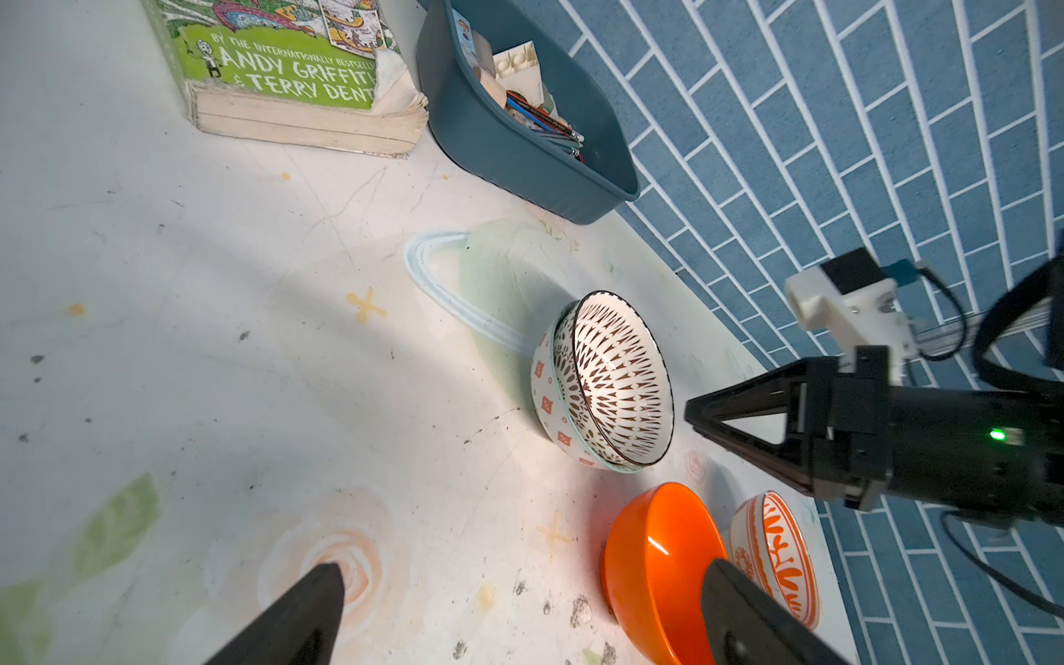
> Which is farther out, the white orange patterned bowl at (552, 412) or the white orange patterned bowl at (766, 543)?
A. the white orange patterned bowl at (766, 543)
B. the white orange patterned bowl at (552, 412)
A
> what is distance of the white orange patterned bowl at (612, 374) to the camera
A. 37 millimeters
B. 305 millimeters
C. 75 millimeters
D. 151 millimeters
B
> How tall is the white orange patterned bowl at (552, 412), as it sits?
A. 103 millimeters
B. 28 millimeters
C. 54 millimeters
C
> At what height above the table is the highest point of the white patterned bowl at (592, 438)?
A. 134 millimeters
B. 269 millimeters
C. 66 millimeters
C
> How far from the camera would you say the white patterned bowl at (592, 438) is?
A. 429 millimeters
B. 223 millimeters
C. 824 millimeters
B
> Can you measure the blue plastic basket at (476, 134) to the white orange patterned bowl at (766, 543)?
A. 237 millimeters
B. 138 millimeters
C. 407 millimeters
C
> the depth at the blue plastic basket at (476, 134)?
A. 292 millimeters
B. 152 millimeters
A
